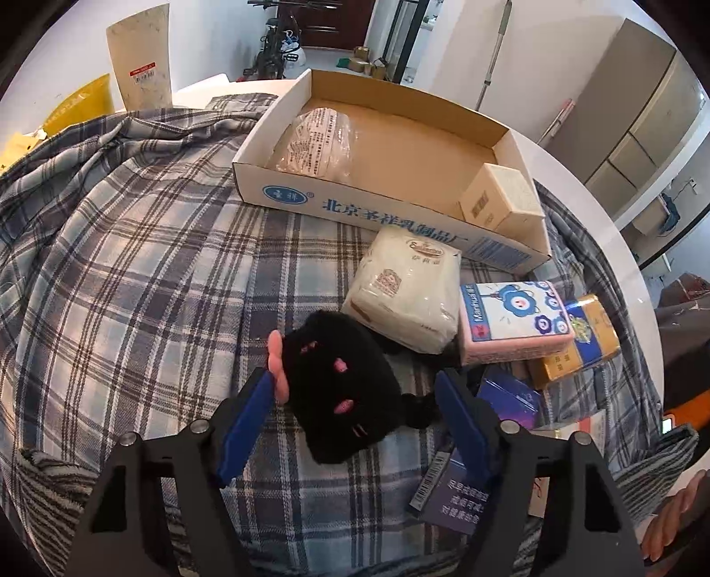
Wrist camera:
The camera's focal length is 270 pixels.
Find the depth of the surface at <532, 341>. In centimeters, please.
Its depth is about 12.5cm.

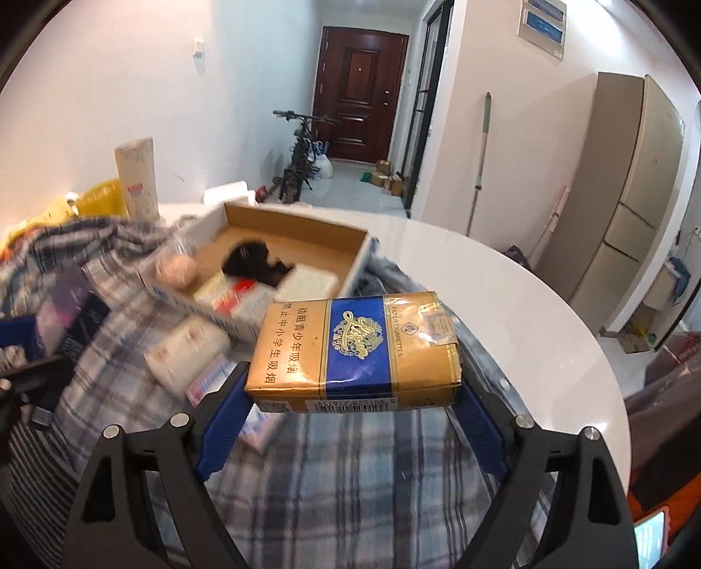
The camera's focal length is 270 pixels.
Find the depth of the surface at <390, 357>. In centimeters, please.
Its depth is about 9.8cm.

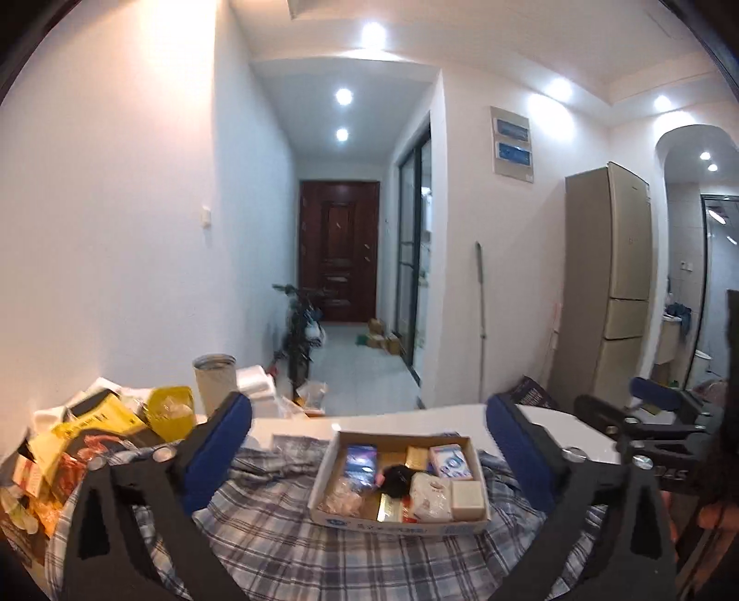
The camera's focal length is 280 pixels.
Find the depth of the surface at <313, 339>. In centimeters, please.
Its depth is about 281.0cm.

